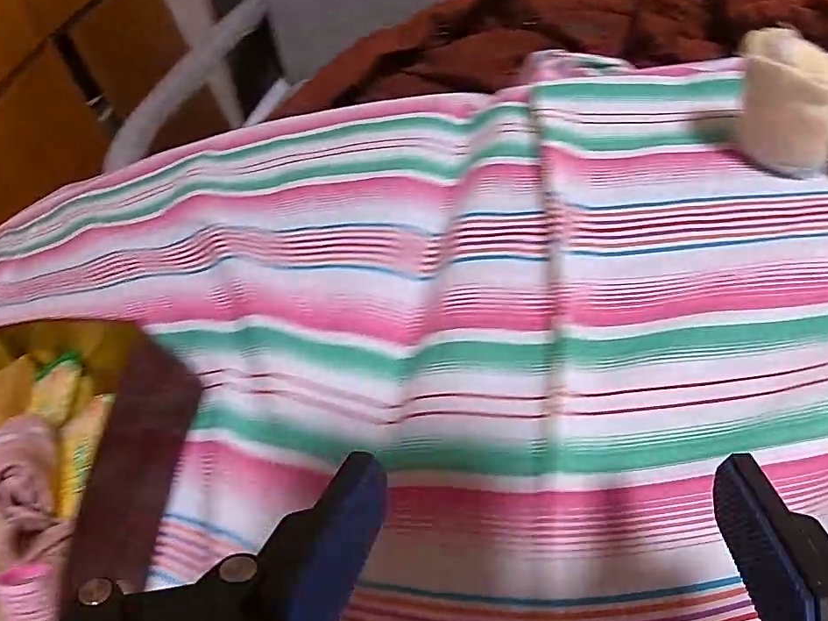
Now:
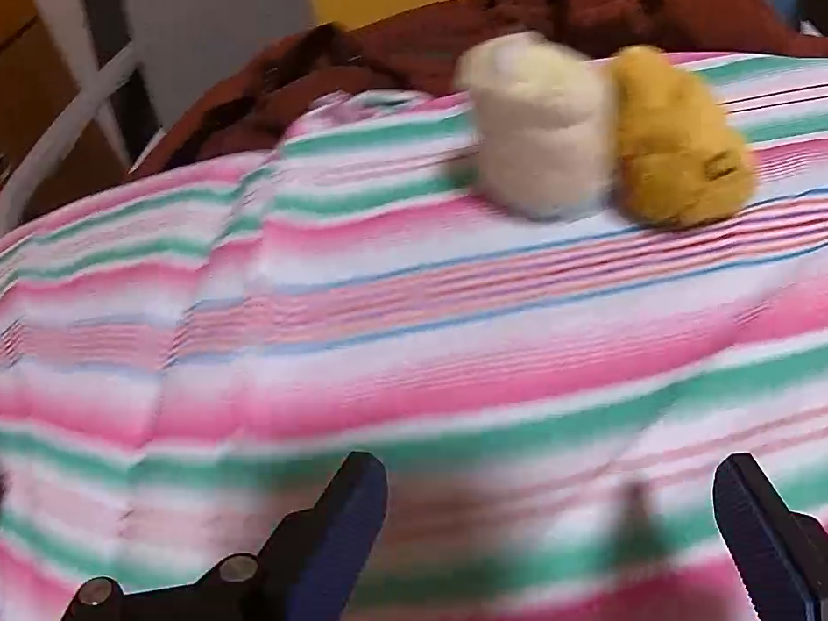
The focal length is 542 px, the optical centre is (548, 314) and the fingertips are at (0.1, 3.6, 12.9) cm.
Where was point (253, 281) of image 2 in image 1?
[540, 196]
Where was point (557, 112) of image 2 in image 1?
[820, 93]
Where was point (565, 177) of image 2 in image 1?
[809, 144]
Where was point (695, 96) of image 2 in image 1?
out of view
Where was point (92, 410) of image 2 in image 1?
[343, 306]
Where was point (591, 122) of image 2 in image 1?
out of view
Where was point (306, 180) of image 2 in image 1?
[566, 118]
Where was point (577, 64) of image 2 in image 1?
[827, 57]
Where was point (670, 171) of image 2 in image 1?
out of view
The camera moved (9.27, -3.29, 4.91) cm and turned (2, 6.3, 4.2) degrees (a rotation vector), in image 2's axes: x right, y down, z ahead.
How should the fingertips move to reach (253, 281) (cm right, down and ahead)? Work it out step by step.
In image 1: (540, 196)
Lens distortion: too large to triangulate
Depth by eye: about 20.5 cm
Right of the camera: about -12.5 cm
Down from the camera: about -1.4 cm
From the fingertips = (right, down, depth) - fingertips = (-12.5, -1.4, 20.5) - (0.1, 3.6, 12.9) = (-12.6, -5.0, 7.6) cm
If I closed now, would that point be between the fingertips? no
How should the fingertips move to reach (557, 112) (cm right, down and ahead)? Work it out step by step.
In image 1: (820, 93)
Lens distortion: too large to triangulate
Depth by eye: about 18.6 cm
Right of the camera: about 0.3 cm
Down from the camera: about -7.3 cm
From the fingertips = (right, down, depth) - fingertips = (0.3, -7.3, 18.6) - (0.1, 3.6, 12.9) = (0.2, -10.9, 5.7) cm
If I closed now, would that point be between the fingertips? no
